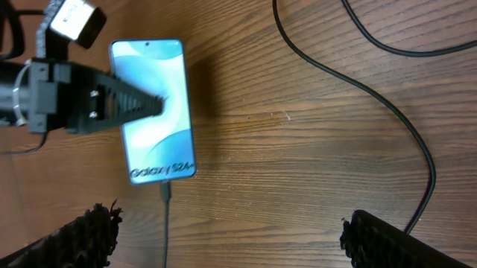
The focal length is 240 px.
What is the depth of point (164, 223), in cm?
43.7
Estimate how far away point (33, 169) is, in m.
0.664
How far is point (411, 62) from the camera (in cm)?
23.4
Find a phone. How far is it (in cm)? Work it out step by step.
Position in the image: (147, 62)
Opposite edges: (145, 40), (162, 181)
Size in pixels = √((162 − 145)² + (181 − 40)²) = 142 px
Physical size ≈ 15.3 cm
Distance = focal length × physical size ÷ size in pixels = 240 × 15.3 ÷ 142 = 25.9 cm
